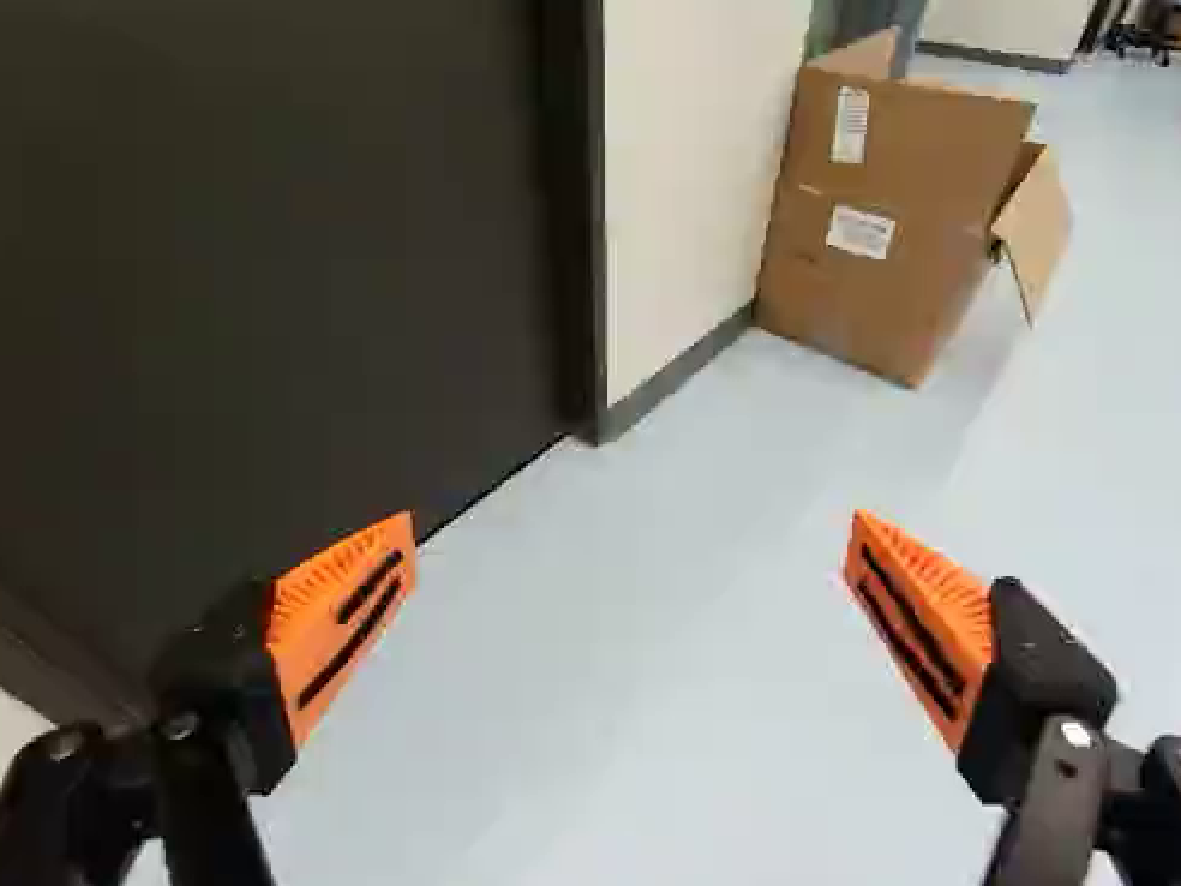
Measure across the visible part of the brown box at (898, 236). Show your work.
Real size ≈ 68.3 cm
Opposite edges: (847, 362), (961, 86)
Apparent size = √((961 − 847)² + (362 − 86)²) = 299 px
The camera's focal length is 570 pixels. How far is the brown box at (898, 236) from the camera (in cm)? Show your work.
Depth = focal length × real size ÷ apparent size = 570 × 68.3 ÷ 299 = 130.2 cm
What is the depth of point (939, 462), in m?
1.283
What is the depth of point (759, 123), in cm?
126.7
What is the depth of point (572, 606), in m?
0.985
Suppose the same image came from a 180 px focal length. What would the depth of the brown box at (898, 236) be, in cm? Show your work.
Depth = focal length × real size ÷ apparent size = 180 × 68.3 ÷ 299 = 41.1 cm
